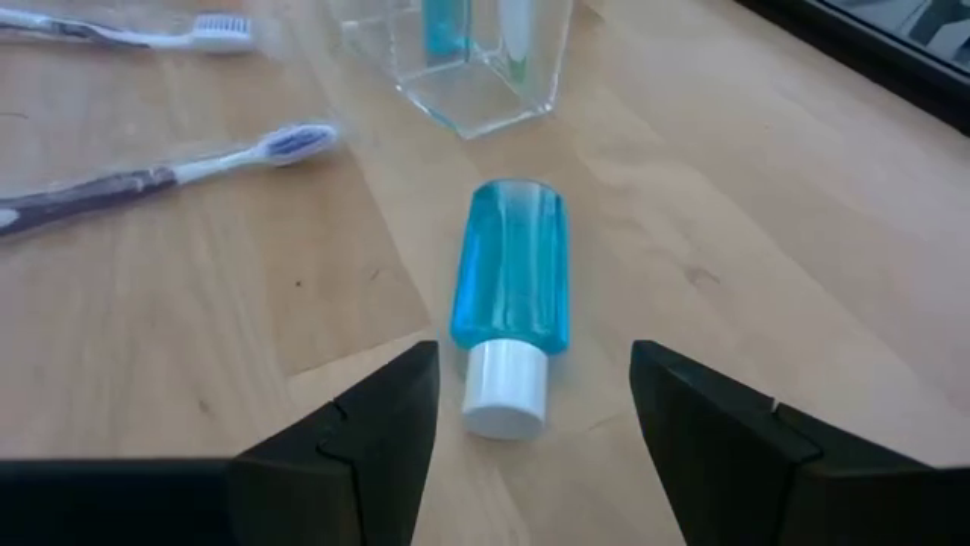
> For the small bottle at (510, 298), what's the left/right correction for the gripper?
left 4 millimeters
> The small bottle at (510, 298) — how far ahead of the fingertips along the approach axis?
33 millimeters
